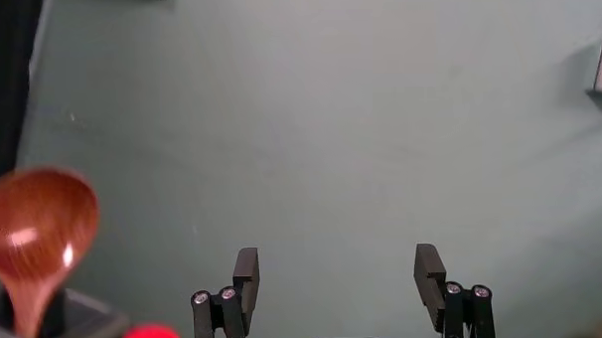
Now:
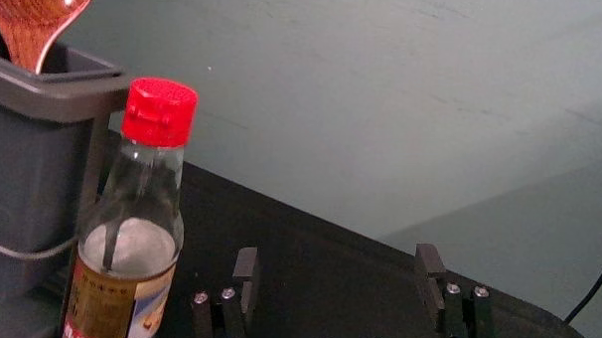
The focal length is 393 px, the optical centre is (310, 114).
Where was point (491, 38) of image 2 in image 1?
[451, 176]
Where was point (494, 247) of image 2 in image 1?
out of view
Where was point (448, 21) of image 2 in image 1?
[410, 163]
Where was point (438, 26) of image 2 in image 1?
[402, 169]
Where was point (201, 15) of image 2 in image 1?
[183, 173]
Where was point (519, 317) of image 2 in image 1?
out of view
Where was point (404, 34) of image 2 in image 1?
[373, 178]
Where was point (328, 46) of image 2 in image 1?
[303, 194]
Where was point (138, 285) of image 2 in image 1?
out of view
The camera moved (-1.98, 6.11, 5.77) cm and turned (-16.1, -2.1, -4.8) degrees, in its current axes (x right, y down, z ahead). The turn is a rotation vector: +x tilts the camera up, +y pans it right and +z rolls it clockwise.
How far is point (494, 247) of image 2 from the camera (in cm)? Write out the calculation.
Match in image 1: out of view, so can't triangulate
Depth ≈ 73.0 cm
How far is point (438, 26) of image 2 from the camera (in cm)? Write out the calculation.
Match in image 1: (402, 169)
Lens distortion: small
With the camera's turn undone = (402, 169) rotated by (16.1, 2.1, 4.8) degrees = (417, 66)
Disparity in y = 66 - 26 = 40 px
Pixels from centre = 66 - 114 = -48 px
Depth = (focal length × move down - pixels from centre × move ahead) / disparity = (393 × 6.11 - (-48) × 5.77) / 40 = (2401.23 - (-276.96)) / 40 = 2678.19 / 40 = 67.0 cm
